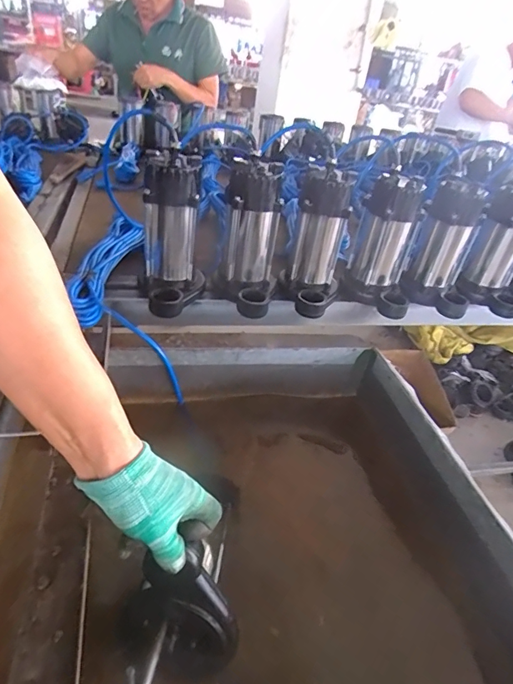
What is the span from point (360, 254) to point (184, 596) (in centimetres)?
68.2

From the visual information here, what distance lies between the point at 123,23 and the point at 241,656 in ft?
5.92

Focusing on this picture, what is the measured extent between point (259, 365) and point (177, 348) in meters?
0.14

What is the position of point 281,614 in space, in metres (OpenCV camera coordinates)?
(0.030, 0.326, 0.517)

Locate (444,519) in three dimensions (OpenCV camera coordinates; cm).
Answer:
(24.6, 23.3, 56.6)

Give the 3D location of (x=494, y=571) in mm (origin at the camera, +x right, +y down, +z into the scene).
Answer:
(264, 254, 479)

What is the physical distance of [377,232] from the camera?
790mm

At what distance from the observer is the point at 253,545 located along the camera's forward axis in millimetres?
531

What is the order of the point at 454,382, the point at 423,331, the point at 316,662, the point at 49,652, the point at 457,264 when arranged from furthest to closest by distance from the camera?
the point at 423,331 → the point at 454,382 → the point at 457,264 → the point at 316,662 → the point at 49,652

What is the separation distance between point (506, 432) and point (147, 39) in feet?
6.55

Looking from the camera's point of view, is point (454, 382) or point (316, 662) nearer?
point (316, 662)

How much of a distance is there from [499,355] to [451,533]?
1771 mm

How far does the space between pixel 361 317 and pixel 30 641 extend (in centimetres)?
71.6

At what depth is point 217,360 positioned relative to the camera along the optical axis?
0.69 metres

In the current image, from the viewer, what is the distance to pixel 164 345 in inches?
25.97

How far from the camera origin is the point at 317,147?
1.62m

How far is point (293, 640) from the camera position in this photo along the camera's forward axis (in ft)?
1.66

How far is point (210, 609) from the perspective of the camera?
0.42 metres

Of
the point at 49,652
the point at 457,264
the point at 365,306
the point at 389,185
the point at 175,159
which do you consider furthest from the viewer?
the point at 457,264

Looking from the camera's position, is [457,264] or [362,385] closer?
[362,385]

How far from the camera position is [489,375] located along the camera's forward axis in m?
1.97

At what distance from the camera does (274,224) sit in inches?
28.70

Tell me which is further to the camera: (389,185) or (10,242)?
(389,185)
